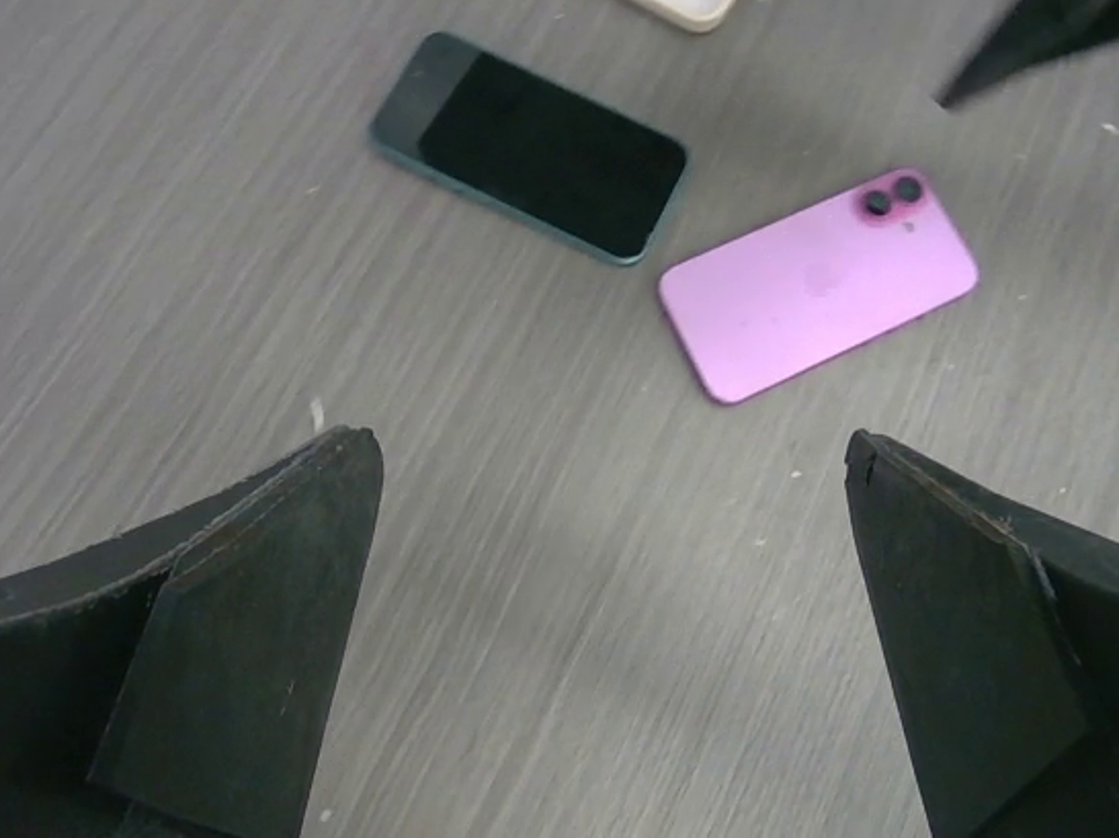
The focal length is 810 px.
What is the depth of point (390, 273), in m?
0.38
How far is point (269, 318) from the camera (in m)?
0.37
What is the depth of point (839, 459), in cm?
36.4
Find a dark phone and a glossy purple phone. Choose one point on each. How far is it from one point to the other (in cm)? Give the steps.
Dark phone: at (490, 130), depth ≈ 38.6 cm
Glossy purple phone: at (818, 283), depth ≈ 37.9 cm
Gap in the image plane ≈ 17.2 cm
Depth gap = 38.6 - 37.9 = 0.7 cm
Straight-line distance = √(gap in the image plane² + depth gap²) = √(17.2² + 0.7²) = 17.2 cm
